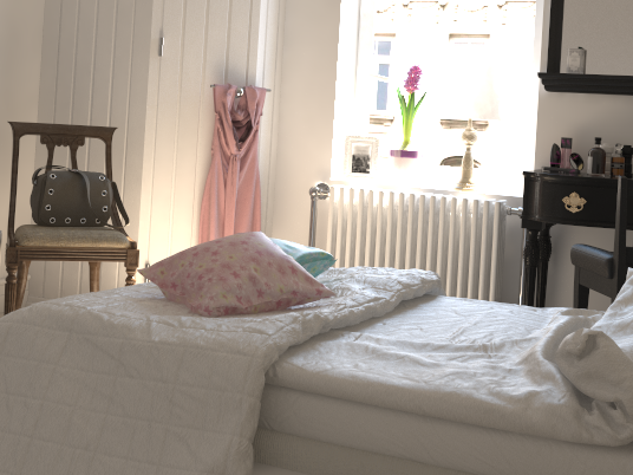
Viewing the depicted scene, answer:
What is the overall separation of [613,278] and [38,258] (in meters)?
2.10

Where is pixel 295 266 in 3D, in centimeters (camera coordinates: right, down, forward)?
(-5, 7, 264)

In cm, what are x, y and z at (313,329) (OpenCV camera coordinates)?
(-1, 20, 237)

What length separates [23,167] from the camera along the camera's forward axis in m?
4.82

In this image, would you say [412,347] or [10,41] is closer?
[412,347]

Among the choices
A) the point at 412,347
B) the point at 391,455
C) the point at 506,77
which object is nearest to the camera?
the point at 391,455

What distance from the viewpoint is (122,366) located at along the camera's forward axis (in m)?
2.28

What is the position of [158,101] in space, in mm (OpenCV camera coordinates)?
(-713, -614, 4652)

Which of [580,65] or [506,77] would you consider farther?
[506,77]

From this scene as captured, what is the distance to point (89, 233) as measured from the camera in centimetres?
411

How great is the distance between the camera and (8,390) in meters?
2.36

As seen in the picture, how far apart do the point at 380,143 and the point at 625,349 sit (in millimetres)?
3081

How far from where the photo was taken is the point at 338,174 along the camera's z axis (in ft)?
16.8

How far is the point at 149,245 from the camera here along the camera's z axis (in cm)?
473

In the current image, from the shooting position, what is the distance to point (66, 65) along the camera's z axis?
4.78 metres

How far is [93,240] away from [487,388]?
2.35 metres

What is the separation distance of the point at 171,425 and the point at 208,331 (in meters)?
0.22

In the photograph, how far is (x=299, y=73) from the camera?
5.04m

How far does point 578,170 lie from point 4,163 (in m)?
2.53

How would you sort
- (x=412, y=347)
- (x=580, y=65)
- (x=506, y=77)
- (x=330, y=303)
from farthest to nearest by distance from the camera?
1. (x=506, y=77)
2. (x=580, y=65)
3. (x=330, y=303)
4. (x=412, y=347)

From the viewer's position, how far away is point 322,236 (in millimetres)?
5059

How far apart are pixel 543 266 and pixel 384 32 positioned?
1388 mm

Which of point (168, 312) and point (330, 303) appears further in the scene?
point (330, 303)
